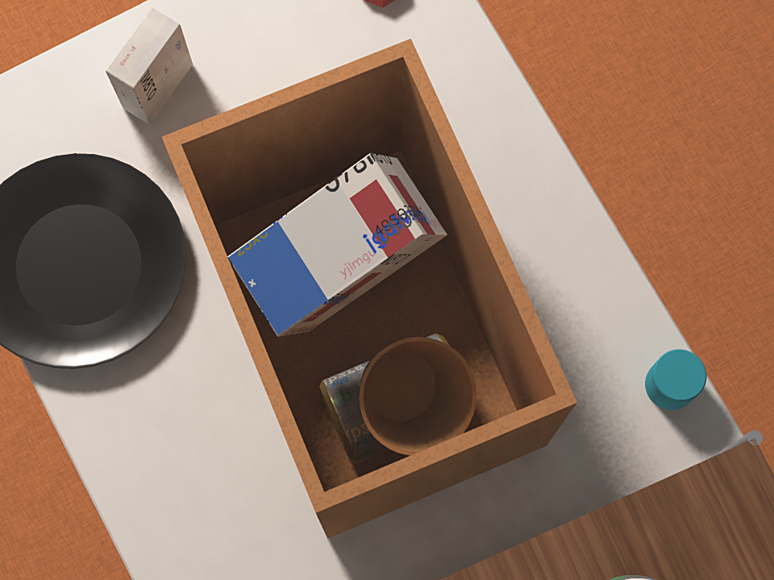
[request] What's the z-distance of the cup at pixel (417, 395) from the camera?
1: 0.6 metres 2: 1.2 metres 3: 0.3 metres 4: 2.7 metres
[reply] 2
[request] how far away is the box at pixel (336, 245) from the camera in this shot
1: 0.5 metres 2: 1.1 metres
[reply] 2
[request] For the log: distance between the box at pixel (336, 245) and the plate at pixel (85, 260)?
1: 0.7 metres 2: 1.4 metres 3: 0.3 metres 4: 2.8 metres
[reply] 3
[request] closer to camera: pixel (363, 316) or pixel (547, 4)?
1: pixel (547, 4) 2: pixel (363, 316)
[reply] 2
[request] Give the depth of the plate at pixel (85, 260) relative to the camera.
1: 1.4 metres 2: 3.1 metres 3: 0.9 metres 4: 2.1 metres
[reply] 1
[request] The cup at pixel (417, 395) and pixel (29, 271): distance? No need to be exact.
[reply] 0.4 metres
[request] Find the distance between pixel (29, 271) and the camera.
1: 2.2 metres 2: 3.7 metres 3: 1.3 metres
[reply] 3
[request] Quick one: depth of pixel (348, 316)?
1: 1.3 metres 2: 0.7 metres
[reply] 1
